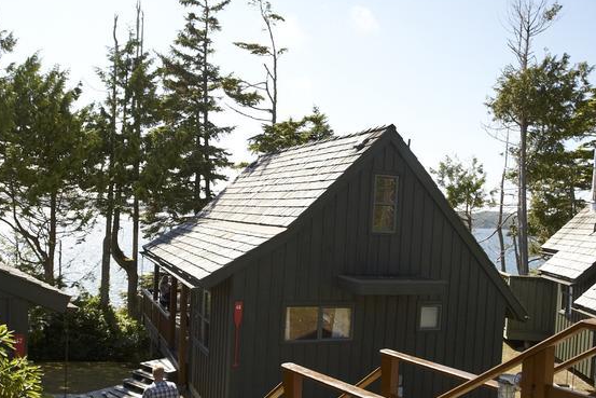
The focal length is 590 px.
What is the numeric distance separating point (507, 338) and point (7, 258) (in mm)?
22694

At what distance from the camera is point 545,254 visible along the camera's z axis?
1980 cm

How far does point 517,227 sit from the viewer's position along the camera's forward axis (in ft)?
106

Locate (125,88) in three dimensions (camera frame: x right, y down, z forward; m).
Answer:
(-7.64, -4.83, 25.99)

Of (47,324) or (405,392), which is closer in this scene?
(405,392)

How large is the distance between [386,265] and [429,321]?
158 cm

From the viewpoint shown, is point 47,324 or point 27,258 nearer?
point 47,324

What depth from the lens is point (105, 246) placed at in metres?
25.6

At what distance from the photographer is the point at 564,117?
96.4 feet

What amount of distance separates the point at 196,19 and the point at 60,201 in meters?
10.5

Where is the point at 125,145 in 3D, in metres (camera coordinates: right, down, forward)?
(-7.51, -2.31, 25.40)

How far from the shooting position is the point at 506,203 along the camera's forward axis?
3752 cm

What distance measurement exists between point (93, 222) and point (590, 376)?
68.1 feet

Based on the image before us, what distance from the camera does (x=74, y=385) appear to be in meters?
14.8

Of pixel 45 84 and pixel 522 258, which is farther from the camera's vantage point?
pixel 522 258

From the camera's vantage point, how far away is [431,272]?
12.6 meters

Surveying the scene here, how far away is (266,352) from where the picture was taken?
11.1 metres

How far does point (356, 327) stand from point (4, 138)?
18.0 m

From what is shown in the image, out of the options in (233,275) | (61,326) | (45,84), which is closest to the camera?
(233,275)

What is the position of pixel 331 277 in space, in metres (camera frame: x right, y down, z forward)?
(0.65, 1.56, 11.54)

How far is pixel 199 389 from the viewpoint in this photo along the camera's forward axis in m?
12.8

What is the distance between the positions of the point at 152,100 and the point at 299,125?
6.97 meters

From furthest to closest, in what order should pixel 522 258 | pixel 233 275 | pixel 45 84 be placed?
pixel 522 258, pixel 45 84, pixel 233 275
